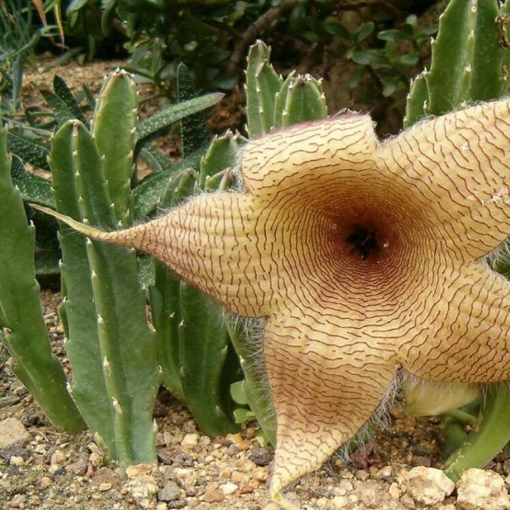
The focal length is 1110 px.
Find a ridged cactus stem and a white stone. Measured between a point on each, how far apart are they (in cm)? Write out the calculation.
Ridged cactus stem: at (104, 309), depth ≈ 56.1 cm
White stone: at (482, 491), depth ≈ 53.8 cm
Gap in the image plane ≈ 20.7 cm
Depth gap = 56.1 − 53.8 = 2.3 cm
Straight-line distance = √(gap in the image plane² + depth gap²) = √(20.7² + 2.3²) = 20.8 cm
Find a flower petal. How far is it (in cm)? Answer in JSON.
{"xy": [486, 160], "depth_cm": 47.8}
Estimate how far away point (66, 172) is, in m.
0.560
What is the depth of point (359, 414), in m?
0.512
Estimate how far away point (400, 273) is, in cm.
53.8
